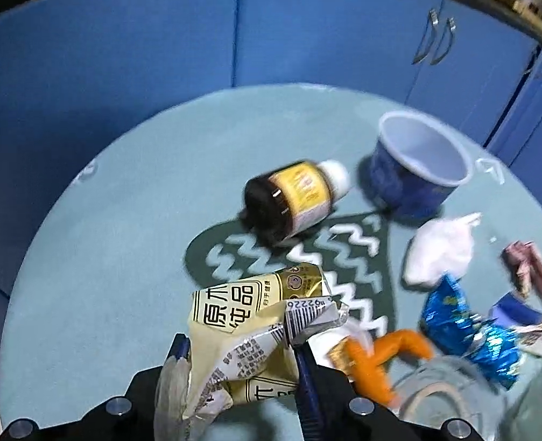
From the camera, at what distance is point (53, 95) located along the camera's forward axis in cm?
23.5

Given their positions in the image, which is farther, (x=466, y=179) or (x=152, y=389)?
(x=466, y=179)

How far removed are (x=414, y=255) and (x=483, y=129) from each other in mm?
1047

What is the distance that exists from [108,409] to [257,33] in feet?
1.170

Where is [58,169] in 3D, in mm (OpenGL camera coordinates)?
(-215, 60, -291)

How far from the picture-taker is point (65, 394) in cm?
14.2

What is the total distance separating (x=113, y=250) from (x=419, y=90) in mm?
604

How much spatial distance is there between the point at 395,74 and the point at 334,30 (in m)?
0.180

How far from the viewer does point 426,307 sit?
0.204 m

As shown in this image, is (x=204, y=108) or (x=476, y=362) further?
(x=204, y=108)

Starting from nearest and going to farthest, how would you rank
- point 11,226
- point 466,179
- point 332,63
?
point 466,179 → point 11,226 → point 332,63

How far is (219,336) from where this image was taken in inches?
4.07

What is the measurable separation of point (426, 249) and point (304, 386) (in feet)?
0.547

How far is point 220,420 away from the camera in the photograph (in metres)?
0.150

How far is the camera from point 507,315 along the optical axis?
0.695 ft

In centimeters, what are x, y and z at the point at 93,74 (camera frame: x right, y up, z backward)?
(-15.3, 13.8, -24.9)

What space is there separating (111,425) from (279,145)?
263 mm

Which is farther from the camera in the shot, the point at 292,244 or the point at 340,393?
the point at 292,244

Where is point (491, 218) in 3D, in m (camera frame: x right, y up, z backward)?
(0.223, 0.010, -0.282)

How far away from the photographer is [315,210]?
0.678ft

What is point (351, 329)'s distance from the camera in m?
0.181

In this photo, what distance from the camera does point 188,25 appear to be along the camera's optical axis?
0.882 ft

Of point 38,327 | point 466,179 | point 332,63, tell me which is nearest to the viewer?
point 38,327
